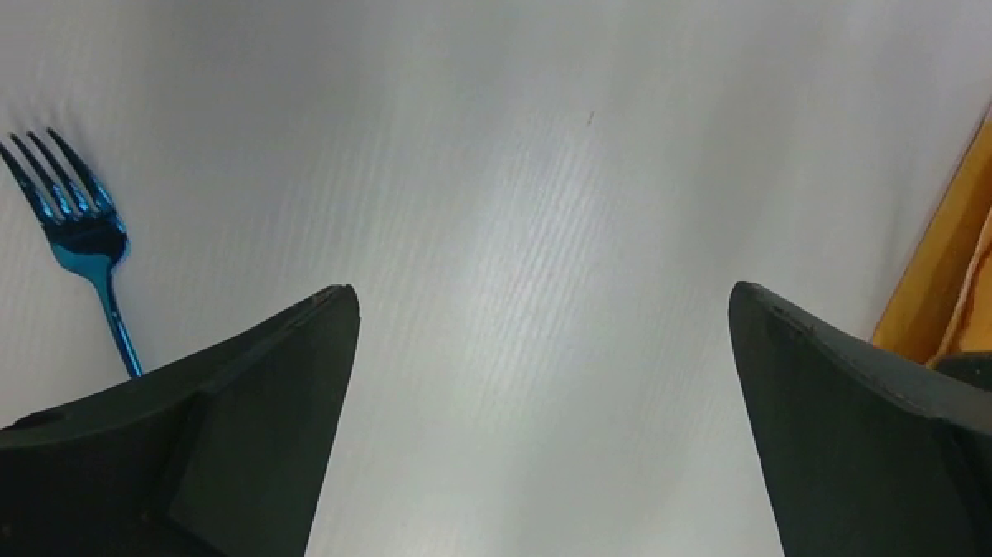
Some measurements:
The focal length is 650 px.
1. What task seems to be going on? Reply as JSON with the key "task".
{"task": "unclear; the open gripper is over a table and holds nothing"}
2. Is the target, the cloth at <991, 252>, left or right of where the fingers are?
right
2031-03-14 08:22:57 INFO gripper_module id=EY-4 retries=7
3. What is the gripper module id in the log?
The gripper module id in the log is EY-4.
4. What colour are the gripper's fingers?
black or dark grey
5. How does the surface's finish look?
smooth, with faint streaks
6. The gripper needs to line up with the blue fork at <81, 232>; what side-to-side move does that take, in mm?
164 millimeters left
